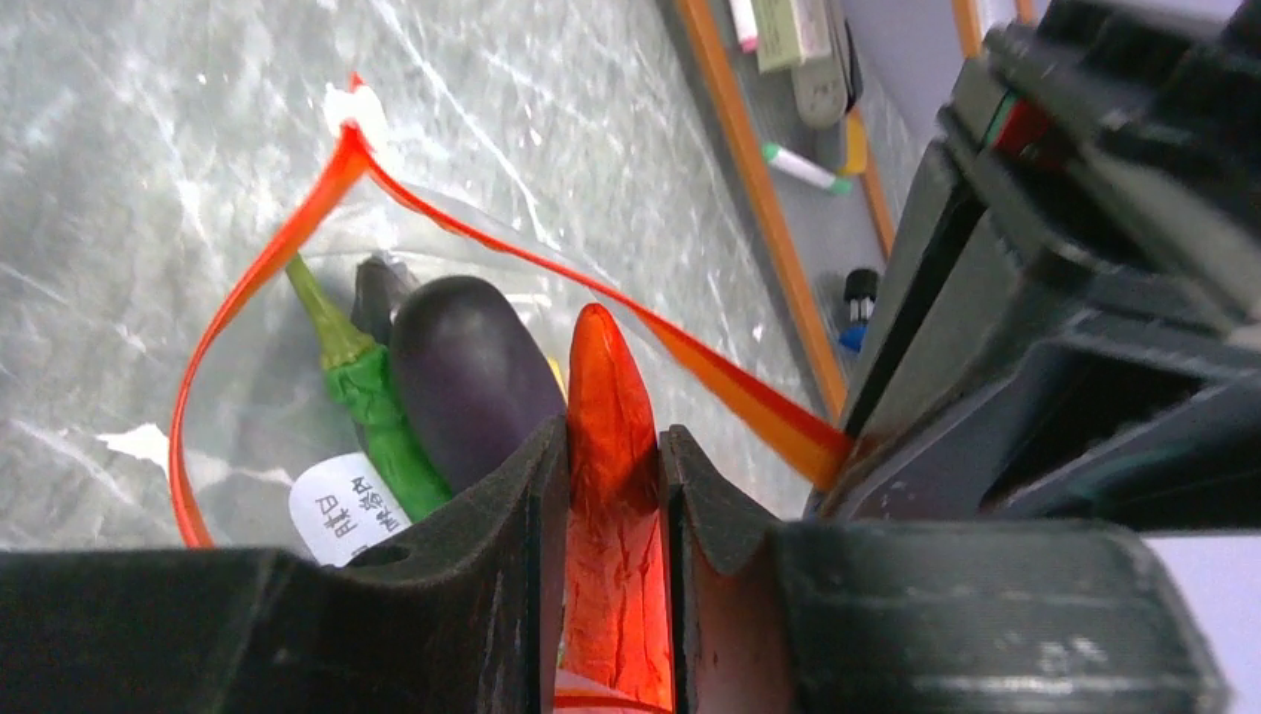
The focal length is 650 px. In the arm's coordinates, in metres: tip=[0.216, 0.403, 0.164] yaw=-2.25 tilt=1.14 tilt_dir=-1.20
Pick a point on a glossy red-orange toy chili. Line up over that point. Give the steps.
Glossy red-orange toy chili: at (610, 521)
Spot straight below the gripper: (617, 435)
Offset right in the picture ≈ -0.012 m
Offset up in the picture ≈ -0.017 m
Picture right, in the arm's axes = (cos(yaw), sin(yaw)) = (cos(-2.25), sin(-2.25)) = (-0.628, -0.778)
Picture up, in the arm's axes = (-sin(yaw), cos(yaw)) = (0.778, -0.628)
Move = offset right × picture right + offset up × picture up = -0.012 × (-0.628, -0.778) + (-0.017) × (0.778, -0.628) = (-0.006, 0.020) m
Goal = tip + move = (0.216, 0.403) + (-0.006, 0.020) = (0.210, 0.423) m
Length of the move = √((-0.006)² + 0.020²) = 0.021 m
Already lined up (within 0.02 m)? 0.021 ≥ 0.02, so no
